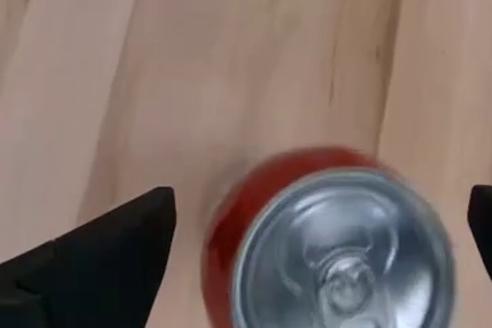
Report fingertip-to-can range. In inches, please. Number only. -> 0.7
